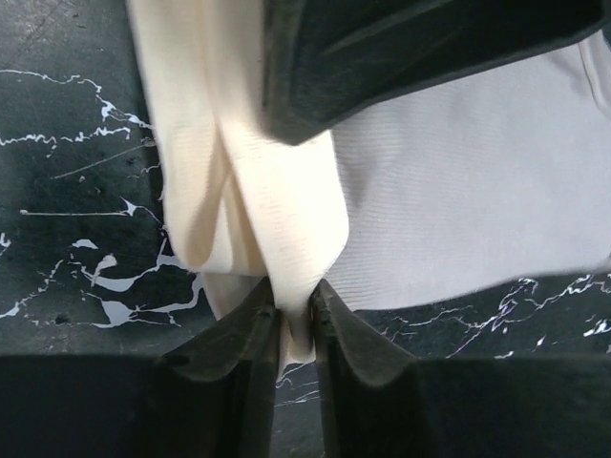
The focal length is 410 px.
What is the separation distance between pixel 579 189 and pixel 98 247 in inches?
9.37

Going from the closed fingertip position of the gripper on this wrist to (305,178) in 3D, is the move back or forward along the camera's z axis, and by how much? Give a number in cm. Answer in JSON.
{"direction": "back", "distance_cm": 2.4}

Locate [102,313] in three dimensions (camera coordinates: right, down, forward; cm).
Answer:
(-6.2, 2.6, 12.5)

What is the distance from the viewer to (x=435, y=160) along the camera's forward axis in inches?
6.87

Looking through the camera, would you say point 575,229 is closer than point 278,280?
No

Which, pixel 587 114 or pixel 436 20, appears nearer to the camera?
pixel 436 20

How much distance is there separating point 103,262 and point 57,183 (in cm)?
2.6

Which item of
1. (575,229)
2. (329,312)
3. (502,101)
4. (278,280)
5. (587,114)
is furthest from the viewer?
(575,229)

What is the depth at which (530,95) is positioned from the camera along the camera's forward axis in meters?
0.191

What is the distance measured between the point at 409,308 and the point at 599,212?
5.57 inches

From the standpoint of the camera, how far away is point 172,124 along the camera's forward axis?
4.53 inches

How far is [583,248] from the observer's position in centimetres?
24.5

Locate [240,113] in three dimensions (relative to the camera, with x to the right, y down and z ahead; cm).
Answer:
(-1.9, -3.3, 11.7)

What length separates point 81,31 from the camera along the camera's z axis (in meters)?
0.102

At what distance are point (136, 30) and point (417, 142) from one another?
0.110m

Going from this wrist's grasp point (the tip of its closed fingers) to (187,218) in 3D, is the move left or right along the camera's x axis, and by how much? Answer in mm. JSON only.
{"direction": "left", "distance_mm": 31}

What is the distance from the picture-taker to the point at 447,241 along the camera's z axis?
190 millimetres

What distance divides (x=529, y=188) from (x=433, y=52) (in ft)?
0.475

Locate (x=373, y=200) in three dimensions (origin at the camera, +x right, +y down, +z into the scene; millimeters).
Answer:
(27, -11, 164)

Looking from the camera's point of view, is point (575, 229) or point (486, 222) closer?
point (486, 222)

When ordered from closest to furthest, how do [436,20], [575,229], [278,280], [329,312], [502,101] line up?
1. [436,20]
2. [329,312]
3. [278,280]
4. [502,101]
5. [575,229]

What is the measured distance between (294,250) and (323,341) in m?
0.032

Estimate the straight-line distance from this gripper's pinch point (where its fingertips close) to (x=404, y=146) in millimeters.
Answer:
69

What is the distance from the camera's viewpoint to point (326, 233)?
0.131 m

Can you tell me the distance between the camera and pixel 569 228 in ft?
0.761

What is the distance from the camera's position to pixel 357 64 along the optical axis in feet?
0.303

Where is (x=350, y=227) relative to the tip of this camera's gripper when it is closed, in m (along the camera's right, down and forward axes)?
(0.022, -0.020, 0.014)
